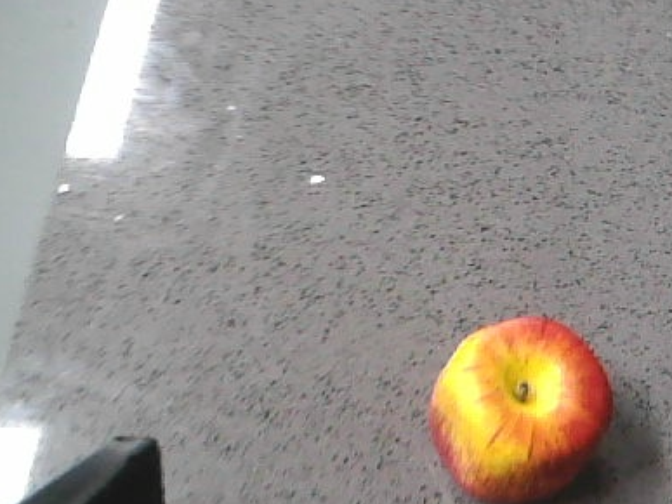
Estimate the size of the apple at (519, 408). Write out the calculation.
Real span ≈ 7.5 cm
Endpoints: (465, 490), (571, 331)
Span in pixels = √((571 − 465)² + (490 − 331)²) = 191 px
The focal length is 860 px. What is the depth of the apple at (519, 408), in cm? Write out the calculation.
Distance = focal length × real span ÷ span in pixels = 860 × 7.5 ÷ 191 = 33.8 cm
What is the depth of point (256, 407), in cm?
38.2
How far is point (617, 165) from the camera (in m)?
0.465
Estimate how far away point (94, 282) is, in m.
0.411
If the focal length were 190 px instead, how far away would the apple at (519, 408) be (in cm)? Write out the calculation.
Distance = focal length × real span ÷ span in pixels = 190 × 7.5 ÷ 191 = 7.5 cm
